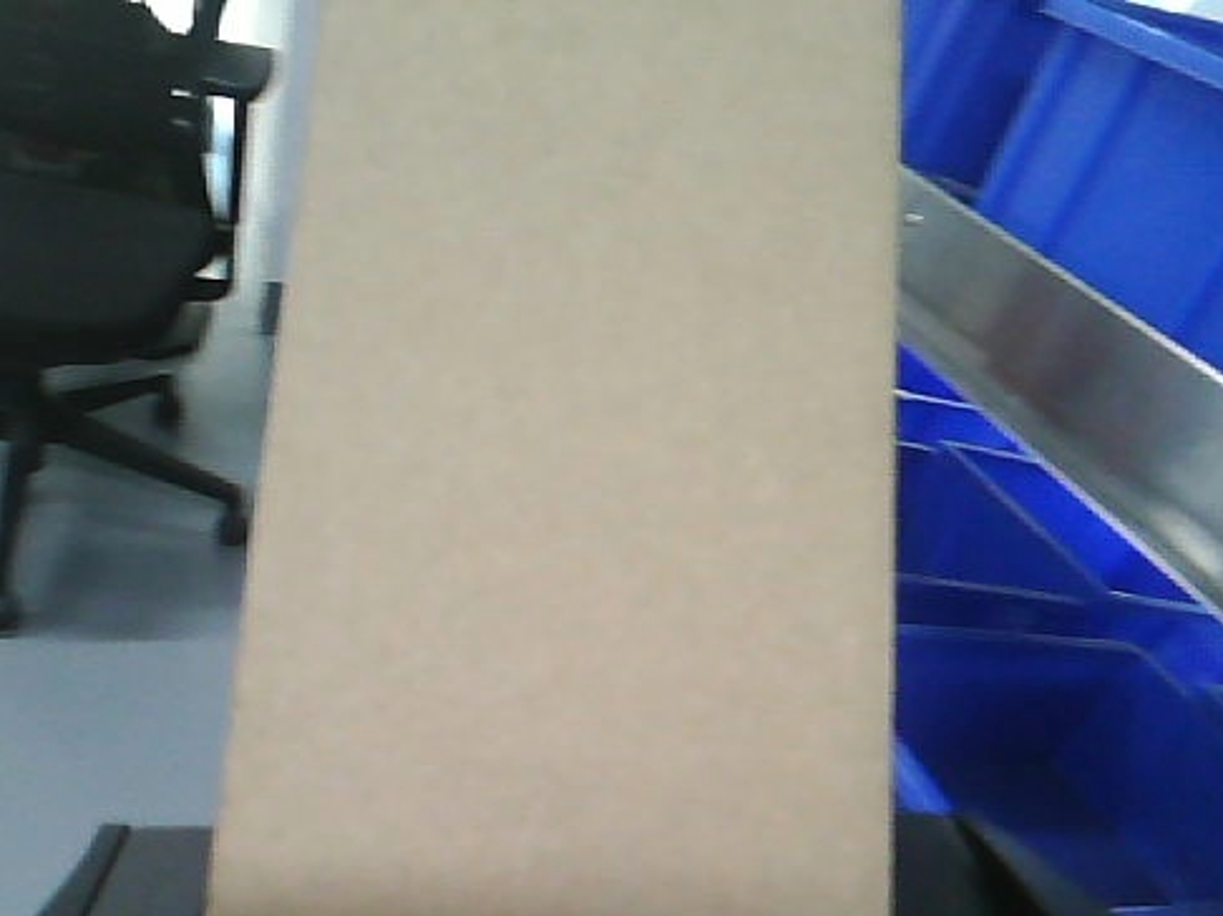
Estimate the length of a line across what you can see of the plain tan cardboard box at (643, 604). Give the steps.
True size ≈ 4.5 cm
Edge pixels: (245, 600), (891, 608)
Size in the image = √((891 − 245)² + (608 − 600)²) = 646 px
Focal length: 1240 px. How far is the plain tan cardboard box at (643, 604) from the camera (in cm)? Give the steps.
Distance = focal length × true size / size in the image = 1240 × 4.5 / 646 = 8.6 cm
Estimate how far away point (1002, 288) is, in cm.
78.9
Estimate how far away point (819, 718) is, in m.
0.09
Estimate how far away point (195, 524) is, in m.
1.88
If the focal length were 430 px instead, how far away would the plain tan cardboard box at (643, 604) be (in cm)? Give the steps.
Distance = focal length × true size / size in the image = 430 × 4.5 / 646 = 3.0 cm
